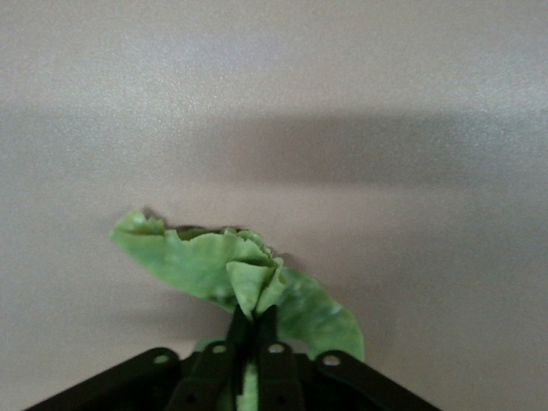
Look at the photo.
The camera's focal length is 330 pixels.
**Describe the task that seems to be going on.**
The gripper seems to be picking up or holding a green, leafy item over a plain surface.

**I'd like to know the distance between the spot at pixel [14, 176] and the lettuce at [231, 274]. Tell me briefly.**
0.105 m or so.

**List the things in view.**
A black gripper, a green leafy item and a plain beige-grey surface are in view.

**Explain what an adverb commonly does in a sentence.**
An adverb commonly modifies a verb, an adjective or another adverb.

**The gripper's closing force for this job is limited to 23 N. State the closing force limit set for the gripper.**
23 N

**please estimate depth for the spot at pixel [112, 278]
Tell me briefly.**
Looks like 0.157 m.

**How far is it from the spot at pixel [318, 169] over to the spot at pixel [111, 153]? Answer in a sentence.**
My estimate is 0.089 m.

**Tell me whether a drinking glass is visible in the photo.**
No, there is no drinking glass in view.

